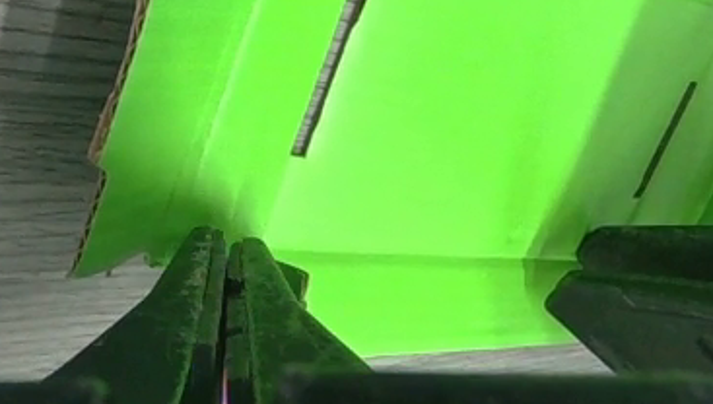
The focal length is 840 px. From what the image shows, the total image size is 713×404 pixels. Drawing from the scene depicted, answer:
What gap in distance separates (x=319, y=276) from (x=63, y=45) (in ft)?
0.253

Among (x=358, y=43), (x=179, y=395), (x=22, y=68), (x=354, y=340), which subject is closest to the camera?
(x=179, y=395)

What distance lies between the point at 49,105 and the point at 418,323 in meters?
0.104

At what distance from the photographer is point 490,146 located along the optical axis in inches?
7.70

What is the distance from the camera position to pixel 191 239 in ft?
0.445

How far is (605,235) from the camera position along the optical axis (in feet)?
0.770

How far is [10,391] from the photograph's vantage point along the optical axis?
0.032 meters

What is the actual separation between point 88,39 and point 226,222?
0.044 meters

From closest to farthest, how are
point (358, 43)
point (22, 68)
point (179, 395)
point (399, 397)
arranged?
point (399, 397) < point (179, 395) < point (22, 68) < point (358, 43)

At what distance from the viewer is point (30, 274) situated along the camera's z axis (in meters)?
0.138

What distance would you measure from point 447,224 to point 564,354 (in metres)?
0.088

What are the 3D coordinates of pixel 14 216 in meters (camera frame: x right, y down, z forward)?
(-0.056, 0.002, 0.131)

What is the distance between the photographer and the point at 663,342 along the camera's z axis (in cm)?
20.9

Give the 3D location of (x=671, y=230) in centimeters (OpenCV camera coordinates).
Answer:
(7.9, 0.7, 22.8)

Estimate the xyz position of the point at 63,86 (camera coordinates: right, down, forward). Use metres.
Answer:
(-0.046, -0.018, 0.126)

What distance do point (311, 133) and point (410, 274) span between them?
0.164 ft

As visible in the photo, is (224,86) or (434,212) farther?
(434,212)

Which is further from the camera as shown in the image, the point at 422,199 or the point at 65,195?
the point at 422,199

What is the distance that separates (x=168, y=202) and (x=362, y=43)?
4.8cm

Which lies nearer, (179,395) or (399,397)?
(399,397)

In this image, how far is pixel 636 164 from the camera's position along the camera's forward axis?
0.235m

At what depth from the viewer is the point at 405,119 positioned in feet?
0.574

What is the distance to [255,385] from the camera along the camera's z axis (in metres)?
0.079
